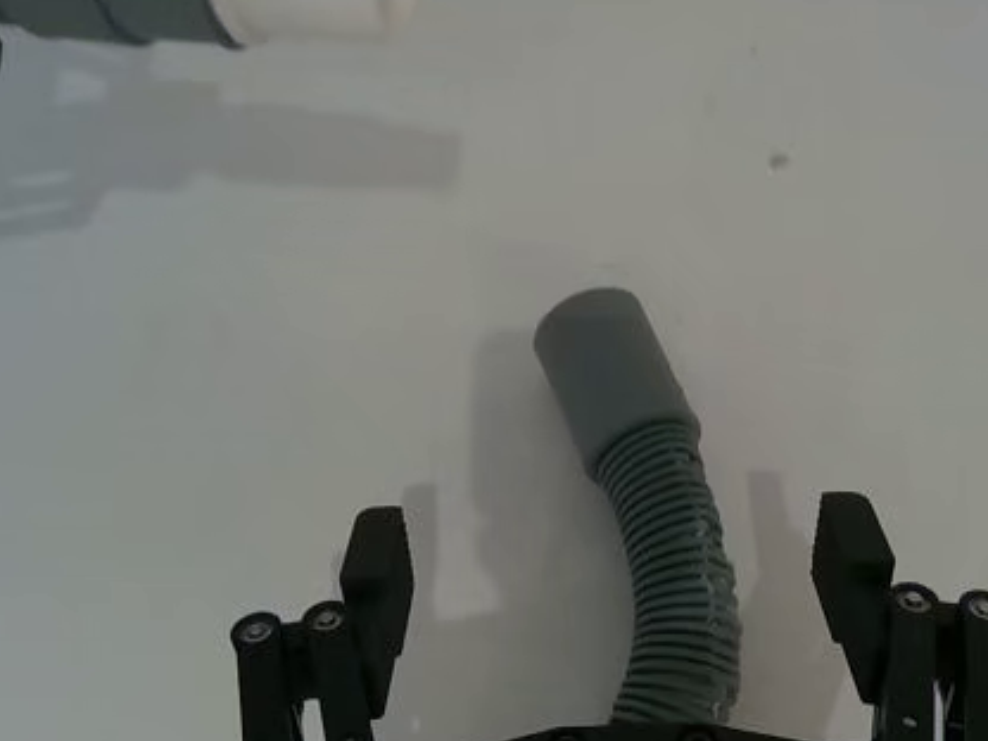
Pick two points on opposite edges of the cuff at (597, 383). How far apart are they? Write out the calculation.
Real size ≈ 2.4 cm
Opposite edges: (558, 401), (664, 354)
Size in the image = √((664 − 558)² + (401 − 354)²) = 116 px
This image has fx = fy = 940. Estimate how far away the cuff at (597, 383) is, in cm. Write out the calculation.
Distance from the camera = focal length × real size ÷ size in the image = 940 × 2.4 ÷ 116 = 19.4 cm
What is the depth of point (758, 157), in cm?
24.2
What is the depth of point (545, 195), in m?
0.240
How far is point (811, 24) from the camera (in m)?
0.263
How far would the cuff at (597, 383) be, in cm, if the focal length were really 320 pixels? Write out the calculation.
Distance from the camera = focal length × real size ÷ size in the image = 320 × 2.4 ÷ 116 = 6.6 cm
